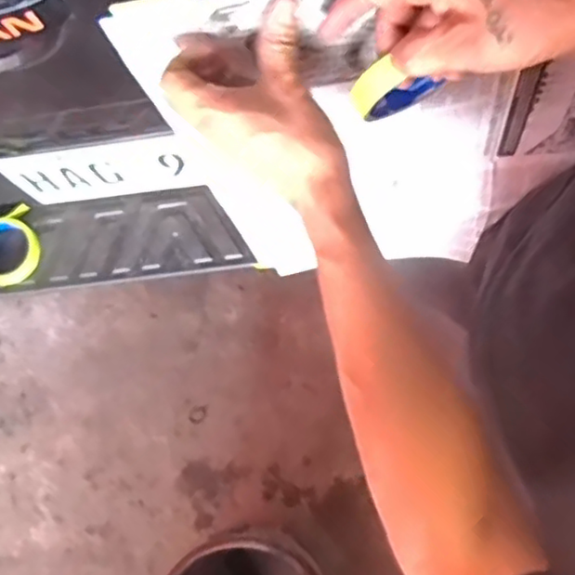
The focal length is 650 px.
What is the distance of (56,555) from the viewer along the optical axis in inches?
52.70

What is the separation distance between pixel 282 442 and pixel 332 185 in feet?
3.373

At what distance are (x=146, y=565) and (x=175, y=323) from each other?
0.502 metres

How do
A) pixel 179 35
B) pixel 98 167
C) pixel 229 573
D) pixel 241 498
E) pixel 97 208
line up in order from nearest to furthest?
pixel 179 35 → pixel 98 167 → pixel 97 208 → pixel 229 573 → pixel 241 498

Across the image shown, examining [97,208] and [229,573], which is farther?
[229,573]

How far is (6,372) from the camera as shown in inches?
56.04

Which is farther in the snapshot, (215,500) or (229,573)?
(215,500)

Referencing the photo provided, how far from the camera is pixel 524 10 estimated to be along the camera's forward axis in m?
0.345

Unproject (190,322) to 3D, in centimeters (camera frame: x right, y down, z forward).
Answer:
(-21.0, 7.7, 140.4)

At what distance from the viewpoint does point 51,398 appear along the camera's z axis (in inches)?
55.62

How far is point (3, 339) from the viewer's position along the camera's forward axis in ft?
4.707

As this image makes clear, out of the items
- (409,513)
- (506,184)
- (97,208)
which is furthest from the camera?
(97,208)

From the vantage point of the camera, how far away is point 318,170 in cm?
41.6

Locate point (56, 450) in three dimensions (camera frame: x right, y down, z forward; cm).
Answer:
(-49.9, 35.3, 138.8)

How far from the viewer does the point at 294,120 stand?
1.362ft

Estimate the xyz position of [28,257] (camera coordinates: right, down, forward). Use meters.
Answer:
(-0.365, -0.042, 0.910)

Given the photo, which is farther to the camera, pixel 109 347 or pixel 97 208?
pixel 109 347

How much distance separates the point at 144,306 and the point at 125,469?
0.353 metres

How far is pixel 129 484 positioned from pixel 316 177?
44.46 inches

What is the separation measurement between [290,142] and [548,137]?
1.102ft

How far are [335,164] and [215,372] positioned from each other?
102.4 centimetres

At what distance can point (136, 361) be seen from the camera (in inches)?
55.39

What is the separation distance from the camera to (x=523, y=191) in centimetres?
69.3
